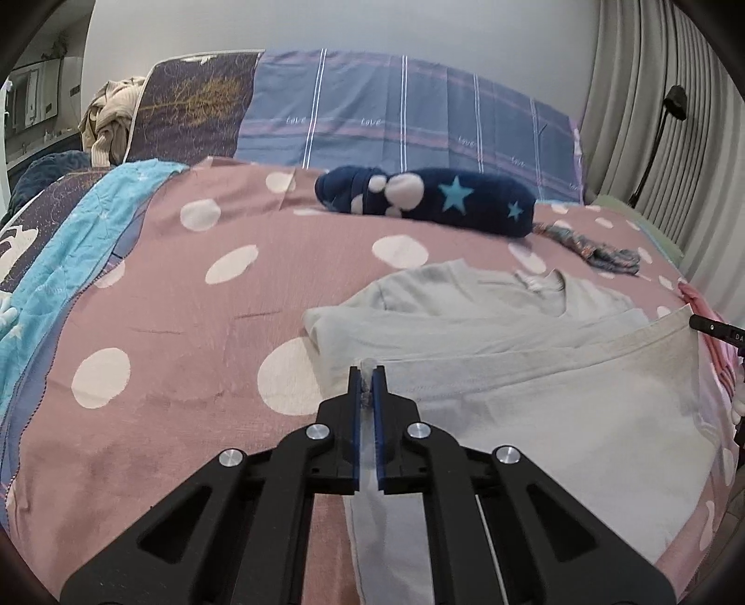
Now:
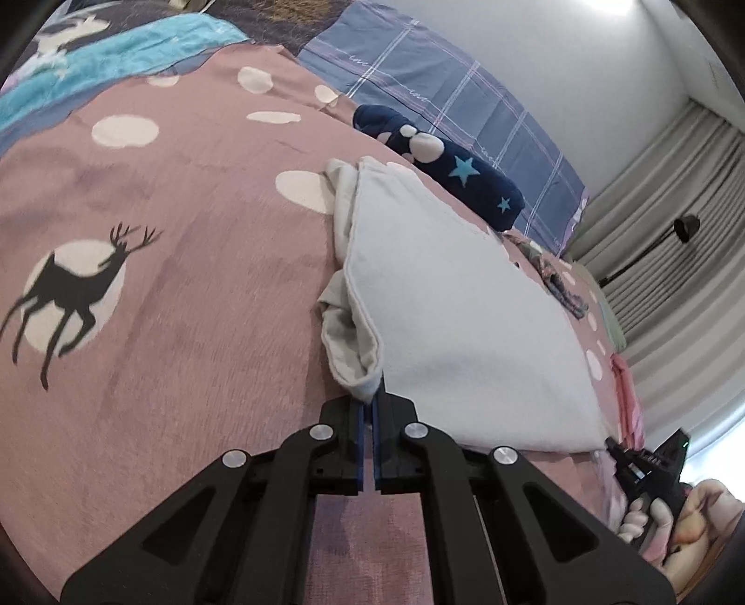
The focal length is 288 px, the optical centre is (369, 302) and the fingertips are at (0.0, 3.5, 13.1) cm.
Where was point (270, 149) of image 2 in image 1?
[238, 334]
